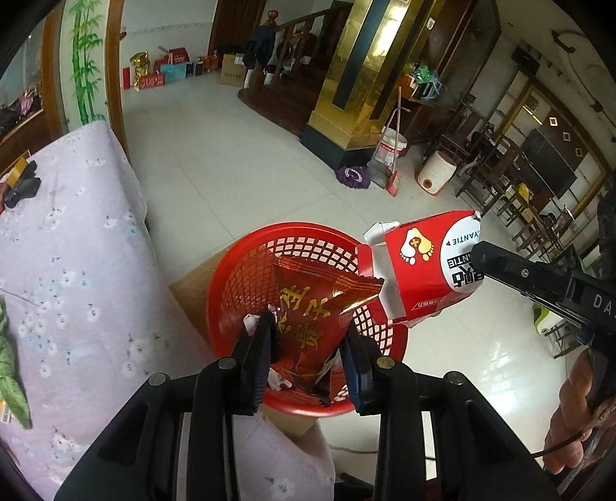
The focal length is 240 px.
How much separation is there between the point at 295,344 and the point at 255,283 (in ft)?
0.679

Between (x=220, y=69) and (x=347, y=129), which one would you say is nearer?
(x=347, y=129)

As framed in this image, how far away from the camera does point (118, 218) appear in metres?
0.240

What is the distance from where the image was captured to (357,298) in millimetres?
94

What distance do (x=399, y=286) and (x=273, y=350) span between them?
0.083 m

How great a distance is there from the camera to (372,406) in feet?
0.212

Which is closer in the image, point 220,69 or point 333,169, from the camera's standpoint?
point 333,169

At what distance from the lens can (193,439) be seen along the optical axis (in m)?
0.042

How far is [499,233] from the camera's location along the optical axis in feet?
7.230

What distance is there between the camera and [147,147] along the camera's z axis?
1468 mm

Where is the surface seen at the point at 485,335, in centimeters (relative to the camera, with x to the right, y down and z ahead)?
(127.2, 56.9, 126.3)

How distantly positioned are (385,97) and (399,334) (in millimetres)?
1800

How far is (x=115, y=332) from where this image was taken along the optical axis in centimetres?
16.9

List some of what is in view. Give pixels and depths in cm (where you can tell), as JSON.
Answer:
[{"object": "red mesh basket", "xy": [231, 285]}, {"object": "red carton", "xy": [420, 266], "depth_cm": 13.2}]

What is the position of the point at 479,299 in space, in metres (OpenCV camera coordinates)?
(1.329, 0.332, 1.443)

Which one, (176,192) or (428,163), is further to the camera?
(428,163)

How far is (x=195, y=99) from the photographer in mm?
2147

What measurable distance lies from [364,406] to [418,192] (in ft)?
7.597
